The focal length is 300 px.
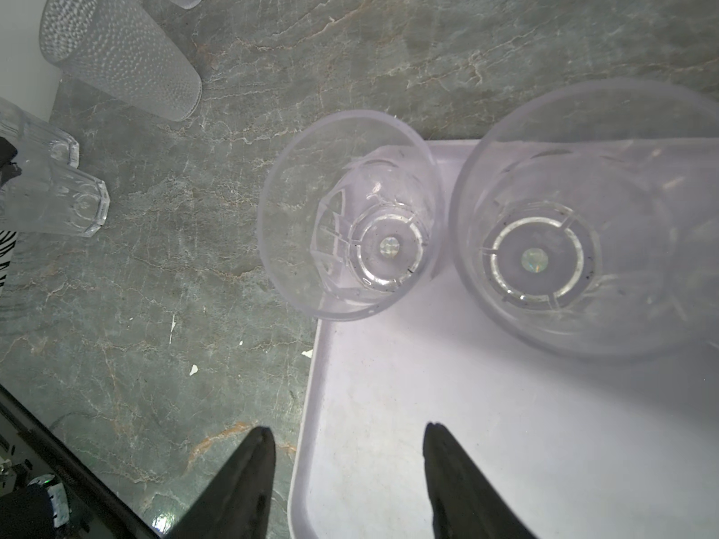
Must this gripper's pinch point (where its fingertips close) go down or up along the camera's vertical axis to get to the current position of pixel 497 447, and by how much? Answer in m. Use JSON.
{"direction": "down", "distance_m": 0.045}

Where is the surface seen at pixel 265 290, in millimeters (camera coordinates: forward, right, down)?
(245, -77, 16)

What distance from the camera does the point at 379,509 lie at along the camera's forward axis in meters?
0.195

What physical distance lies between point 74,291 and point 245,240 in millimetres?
245

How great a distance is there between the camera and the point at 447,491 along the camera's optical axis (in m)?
0.076

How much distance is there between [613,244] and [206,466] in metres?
0.322

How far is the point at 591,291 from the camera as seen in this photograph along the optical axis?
17.1 cm

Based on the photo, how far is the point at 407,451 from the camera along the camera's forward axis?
193 millimetres

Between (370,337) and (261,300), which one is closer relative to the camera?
(370,337)

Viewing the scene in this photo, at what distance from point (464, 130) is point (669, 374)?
0.546 feet

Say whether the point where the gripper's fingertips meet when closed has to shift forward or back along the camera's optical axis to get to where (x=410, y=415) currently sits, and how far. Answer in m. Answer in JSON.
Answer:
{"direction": "forward", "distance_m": 0.100}

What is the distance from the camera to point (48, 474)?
294 mm

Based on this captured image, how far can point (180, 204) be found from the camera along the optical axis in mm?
290

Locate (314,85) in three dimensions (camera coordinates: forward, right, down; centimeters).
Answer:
(25.0, -3.8, -14.4)

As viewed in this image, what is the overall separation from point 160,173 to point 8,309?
0.997 ft

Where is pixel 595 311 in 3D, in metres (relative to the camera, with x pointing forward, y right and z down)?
(0.170, 0.127, 0.021)

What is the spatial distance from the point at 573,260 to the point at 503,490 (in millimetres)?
127

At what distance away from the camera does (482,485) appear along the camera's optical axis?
6.9cm

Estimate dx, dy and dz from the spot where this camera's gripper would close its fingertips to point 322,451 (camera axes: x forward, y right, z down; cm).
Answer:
(11.7, -2.1, 6.9)

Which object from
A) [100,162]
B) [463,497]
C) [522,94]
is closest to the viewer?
[463,497]

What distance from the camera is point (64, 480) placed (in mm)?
290

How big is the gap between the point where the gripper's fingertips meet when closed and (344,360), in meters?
0.120

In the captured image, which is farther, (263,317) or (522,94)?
(263,317)

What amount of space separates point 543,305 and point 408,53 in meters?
0.188

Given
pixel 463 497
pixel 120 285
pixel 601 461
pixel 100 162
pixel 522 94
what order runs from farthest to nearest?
pixel 100 162 > pixel 120 285 > pixel 522 94 > pixel 601 461 > pixel 463 497

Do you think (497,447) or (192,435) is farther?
(192,435)

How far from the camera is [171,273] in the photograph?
0.932ft
